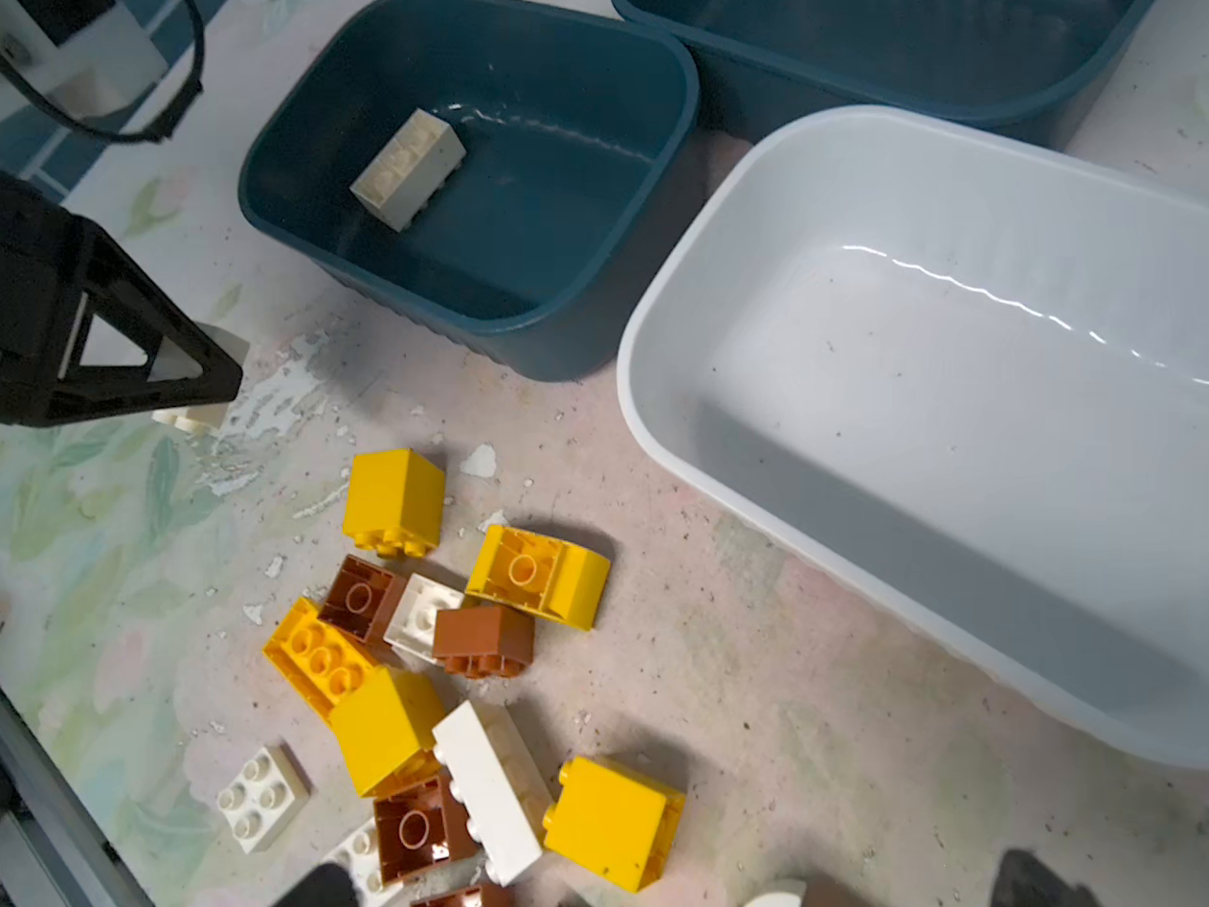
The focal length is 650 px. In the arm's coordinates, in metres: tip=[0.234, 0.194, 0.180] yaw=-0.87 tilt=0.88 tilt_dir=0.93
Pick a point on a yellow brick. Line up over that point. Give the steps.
Yellow brick: at (394, 487)
Where the gripper would land: (775, 834)
Gap right in the picture ≈ -0.163 m
Gap up in the picture ≈ 0.139 m
Picture right, in the arm's axes = (cos(yaw), sin(yaw)) = (cos(-0.87), sin(-0.87)) = (0.645, -0.764)
Picture up, in the arm's axes = (-sin(yaw), cos(yaw)) = (0.764, 0.645)
Move = gap right × picture right + gap up × picture up = -0.163 × (0.645, -0.764) + 0.139 × (0.764, 0.645) = (0.001, 0.214) m
Goal = tip + move = (0.234, 0.194) + (0.001, 0.214) = (0.235, 0.408) m
Distance to move = √(0.001² + 0.214²) = 0.214 m
Lined up before moving (within 0.02 m)? 0.214 ≥ 0.02, so no
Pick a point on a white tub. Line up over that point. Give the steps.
White tub: at (1116, 424)
Where the gripper would land: (775, 834)
Gap right in the picture ≈ 0.144 m
Gap up in the picture ≈ 0.139 m
Picture right, in the arm's axes = (cos(yaw), sin(yaw)) = (cos(-0.87), sin(-0.87)) = (0.645, -0.764)
Picture up, in the arm's axes = (-sin(yaw), cos(yaw)) = (0.764, 0.645)
Move = gap right × picture right + gap up × picture up = 0.144 × (0.645, -0.764) + 0.139 × (0.764, 0.645) = (0.199, -0.020) m
Goal = tip + move = (0.234, 0.194) + (0.199, -0.020) = (0.433, 0.174) m
Distance to move = √(0.199² + (-0.020)²) = 0.200 m
Lined up before moving (within 0.02 m)? 0.200 ≥ 0.02, so no
